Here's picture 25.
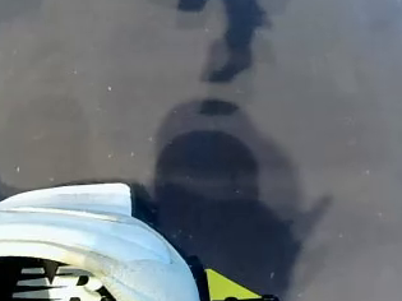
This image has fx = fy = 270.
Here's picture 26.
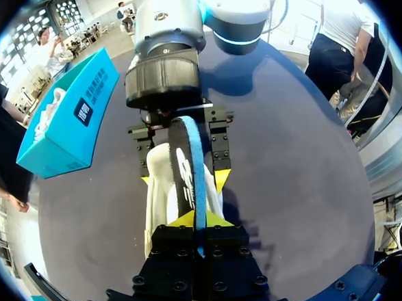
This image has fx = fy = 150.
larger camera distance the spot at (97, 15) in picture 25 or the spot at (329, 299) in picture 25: spot at (97, 15) in picture 25
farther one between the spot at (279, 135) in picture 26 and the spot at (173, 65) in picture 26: spot at (279, 135) in picture 26
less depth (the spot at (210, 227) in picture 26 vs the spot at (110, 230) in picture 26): spot at (210, 227) in picture 26
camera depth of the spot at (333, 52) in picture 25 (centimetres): 19.0
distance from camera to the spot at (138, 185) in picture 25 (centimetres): 17.9
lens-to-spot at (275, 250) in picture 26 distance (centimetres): 15.7
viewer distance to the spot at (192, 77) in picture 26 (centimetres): 10.1
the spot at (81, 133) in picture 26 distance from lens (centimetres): 23.8
